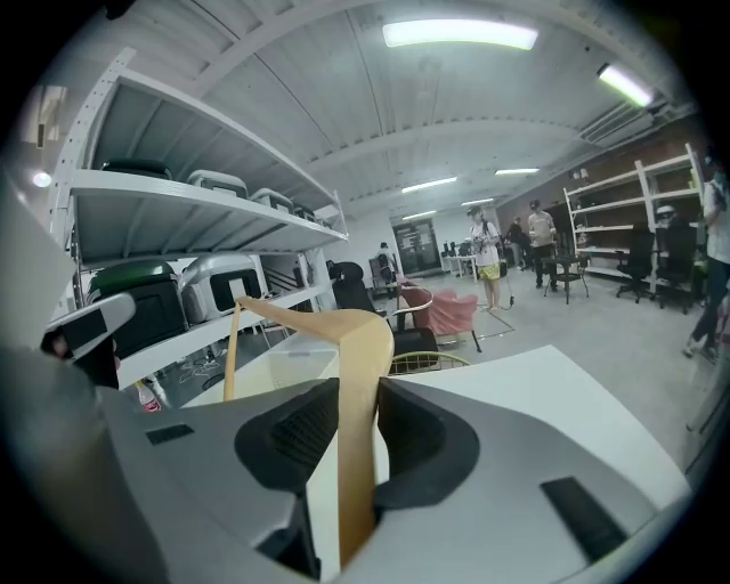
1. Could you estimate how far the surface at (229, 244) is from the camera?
I'd say 93.4 cm.
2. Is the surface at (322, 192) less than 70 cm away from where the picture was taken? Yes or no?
No
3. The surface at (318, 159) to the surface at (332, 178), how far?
Straight line: 69.9 cm.
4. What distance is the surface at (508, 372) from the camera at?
About 30.4 cm.
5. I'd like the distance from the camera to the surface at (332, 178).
286.3 cm from the camera.
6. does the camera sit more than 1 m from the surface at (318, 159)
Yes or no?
Yes
